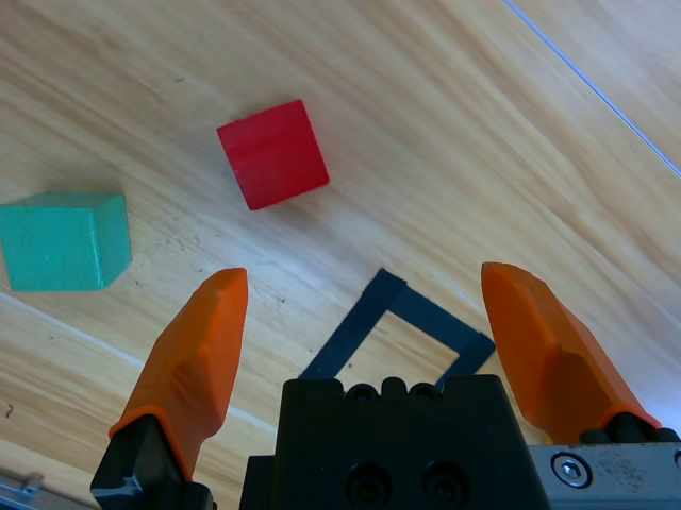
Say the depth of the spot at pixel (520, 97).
23 centimeters.
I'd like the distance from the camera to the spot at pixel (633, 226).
27 centimeters.
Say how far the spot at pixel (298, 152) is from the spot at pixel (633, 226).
22 centimeters.
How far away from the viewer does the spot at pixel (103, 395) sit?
26 centimeters.
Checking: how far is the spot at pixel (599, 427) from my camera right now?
9 centimeters.
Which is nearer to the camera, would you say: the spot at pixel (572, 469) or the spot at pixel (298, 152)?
The spot at pixel (572, 469).
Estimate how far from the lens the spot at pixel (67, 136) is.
21 centimeters.
